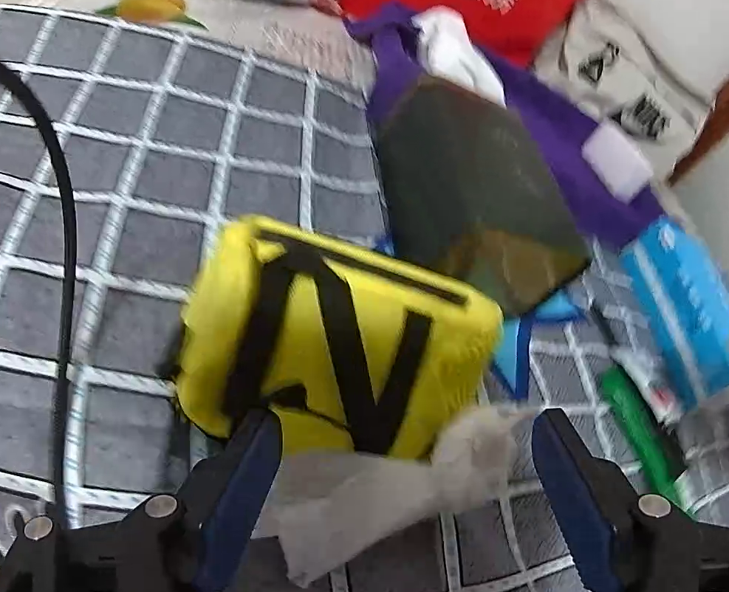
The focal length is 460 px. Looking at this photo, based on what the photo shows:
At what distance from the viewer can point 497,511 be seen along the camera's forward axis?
0.545 ft

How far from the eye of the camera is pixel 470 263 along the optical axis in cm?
19.2

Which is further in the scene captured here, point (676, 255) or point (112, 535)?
point (676, 255)

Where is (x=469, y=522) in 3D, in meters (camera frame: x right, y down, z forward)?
(0.039, 0.088, 0.157)

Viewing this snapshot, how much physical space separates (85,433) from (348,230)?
147mm

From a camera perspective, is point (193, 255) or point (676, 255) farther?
point (676, 255)

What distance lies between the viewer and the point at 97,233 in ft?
0.520

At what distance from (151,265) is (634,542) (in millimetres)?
175

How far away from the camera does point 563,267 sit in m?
0.201

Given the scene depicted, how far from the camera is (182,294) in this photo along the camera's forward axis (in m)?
0.162

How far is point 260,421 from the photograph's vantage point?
0.101m

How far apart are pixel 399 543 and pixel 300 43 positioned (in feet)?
1.125

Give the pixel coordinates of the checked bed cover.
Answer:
(7,256)

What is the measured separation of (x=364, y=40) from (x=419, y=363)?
33.7 centimetres

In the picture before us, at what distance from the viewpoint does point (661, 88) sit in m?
0.471

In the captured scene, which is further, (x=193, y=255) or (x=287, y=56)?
(x=287, y=56)

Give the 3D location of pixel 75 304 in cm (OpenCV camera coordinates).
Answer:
(-10.4, 0.3, 13.9)

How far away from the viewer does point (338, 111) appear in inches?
10.27
